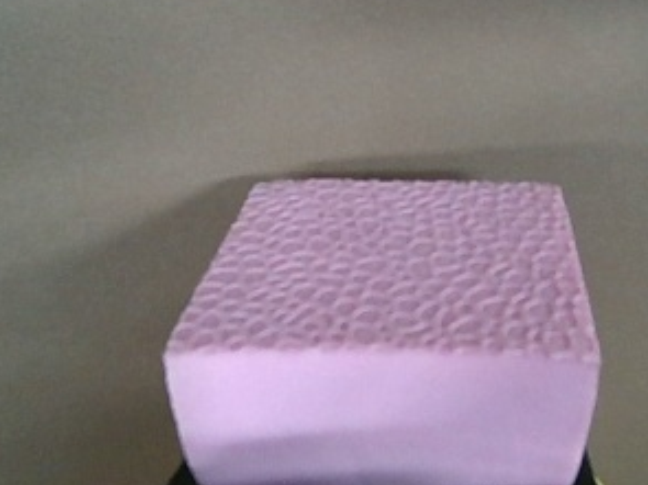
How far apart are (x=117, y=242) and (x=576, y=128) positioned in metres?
0.104

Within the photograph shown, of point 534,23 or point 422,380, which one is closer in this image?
point 422,380

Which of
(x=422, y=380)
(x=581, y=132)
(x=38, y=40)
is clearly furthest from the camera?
(x=581, y=132)

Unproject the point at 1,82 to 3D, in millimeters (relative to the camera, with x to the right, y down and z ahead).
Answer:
(-61, -31, 171)

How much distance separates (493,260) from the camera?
13.1 centimetres

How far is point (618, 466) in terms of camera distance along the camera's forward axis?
228 millimetres

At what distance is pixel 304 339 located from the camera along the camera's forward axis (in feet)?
0.383

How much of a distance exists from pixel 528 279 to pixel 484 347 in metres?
0.018

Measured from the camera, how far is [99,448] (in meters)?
0.204

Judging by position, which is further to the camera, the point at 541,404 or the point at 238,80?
the point at 238,80

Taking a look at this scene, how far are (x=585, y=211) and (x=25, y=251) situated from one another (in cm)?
12.4

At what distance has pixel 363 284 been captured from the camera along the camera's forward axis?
5.00 inches

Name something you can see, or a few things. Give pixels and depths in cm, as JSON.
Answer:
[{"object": "pale purple block", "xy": [381, 380], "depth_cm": 11.6}]

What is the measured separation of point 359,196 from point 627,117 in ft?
0.257

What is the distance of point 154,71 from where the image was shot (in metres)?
0.174

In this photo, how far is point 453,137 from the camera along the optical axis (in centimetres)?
18.7

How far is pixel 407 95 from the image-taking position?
18.2 centimetres

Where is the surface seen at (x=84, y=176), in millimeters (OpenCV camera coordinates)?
(-48, -14, 180)
